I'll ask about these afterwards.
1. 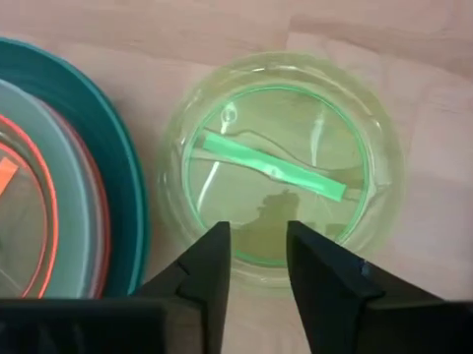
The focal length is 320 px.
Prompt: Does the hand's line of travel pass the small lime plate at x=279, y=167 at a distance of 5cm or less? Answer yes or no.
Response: Yes

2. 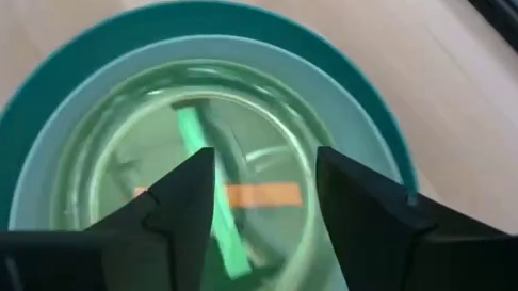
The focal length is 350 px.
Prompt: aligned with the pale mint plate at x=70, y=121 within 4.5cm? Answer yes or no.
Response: No

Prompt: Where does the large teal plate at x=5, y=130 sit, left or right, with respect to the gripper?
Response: Left

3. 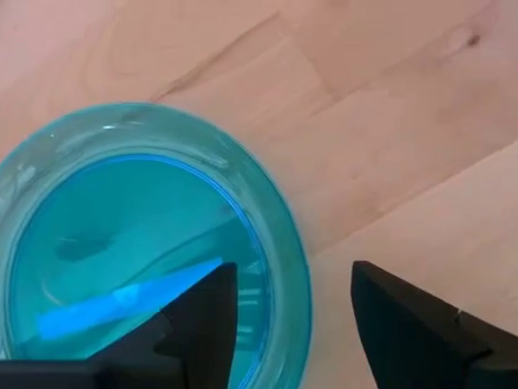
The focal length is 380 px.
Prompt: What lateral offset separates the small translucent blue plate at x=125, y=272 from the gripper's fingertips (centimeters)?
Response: 7cm left

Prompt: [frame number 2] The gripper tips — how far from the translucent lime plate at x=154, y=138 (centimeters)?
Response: 12cm

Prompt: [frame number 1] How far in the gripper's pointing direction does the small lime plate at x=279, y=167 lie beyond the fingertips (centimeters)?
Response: 11cm

